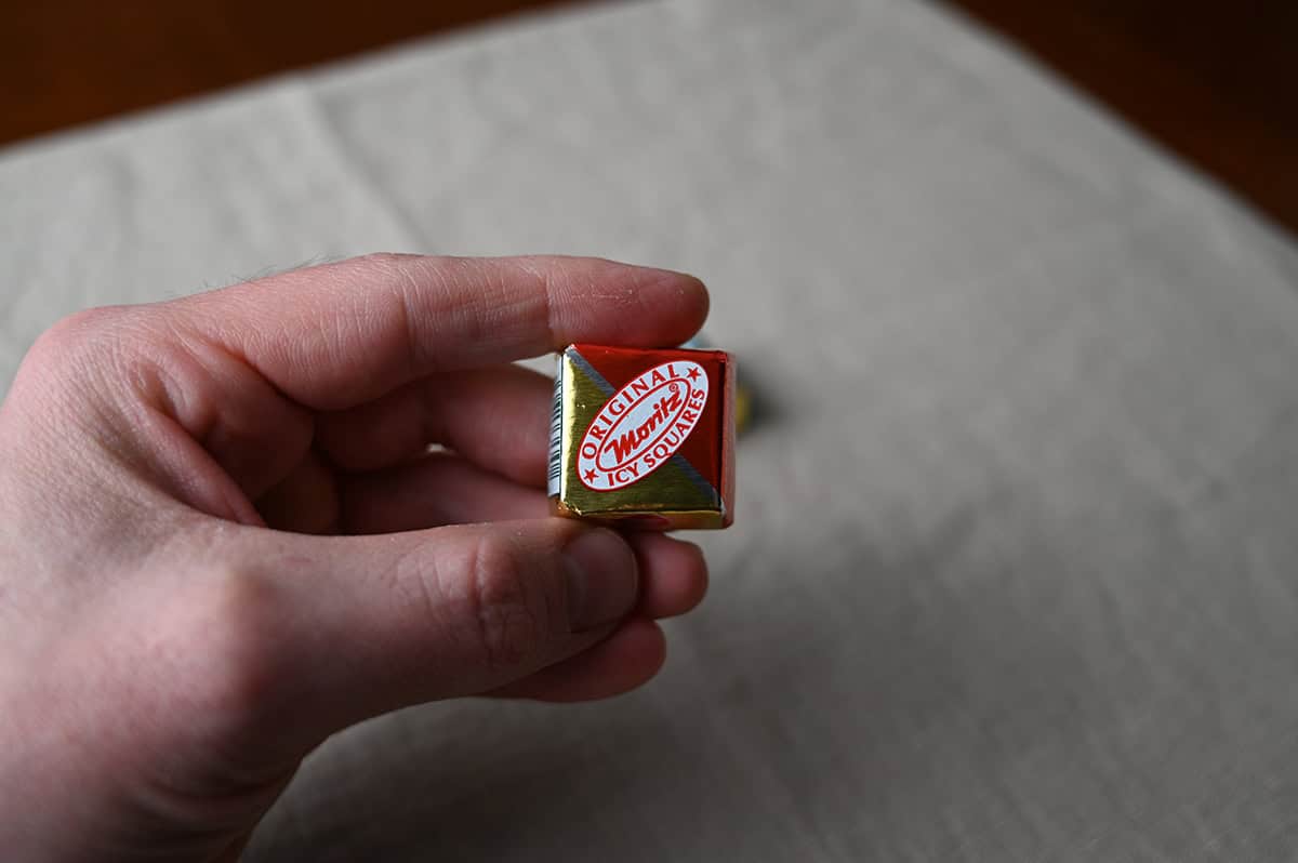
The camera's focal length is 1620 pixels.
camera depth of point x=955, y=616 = 0.305 m
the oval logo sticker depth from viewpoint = 0.254 m
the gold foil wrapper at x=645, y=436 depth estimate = 0.254 m
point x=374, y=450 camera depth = 0.296 m
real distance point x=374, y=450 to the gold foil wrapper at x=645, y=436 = 0.065 m
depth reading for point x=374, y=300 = 0.263 m
